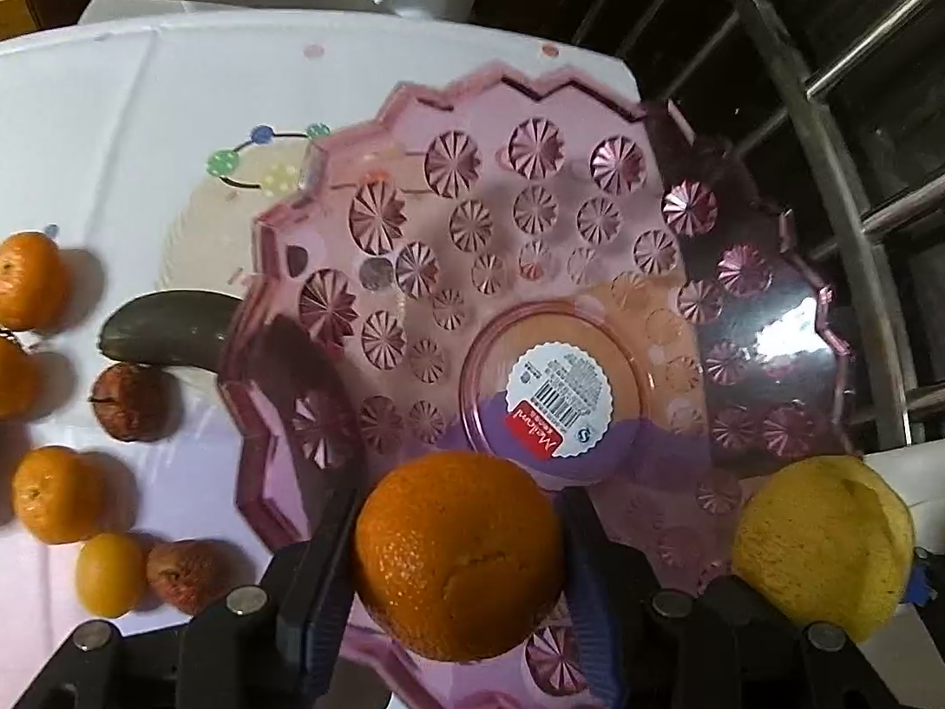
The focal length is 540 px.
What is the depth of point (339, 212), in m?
0.186
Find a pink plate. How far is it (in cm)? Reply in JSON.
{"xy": [541, 265], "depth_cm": 25.4}
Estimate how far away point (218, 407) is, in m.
0.211
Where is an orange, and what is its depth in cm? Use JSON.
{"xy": [459, 555], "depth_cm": 9.0}
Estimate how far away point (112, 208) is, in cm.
21.9
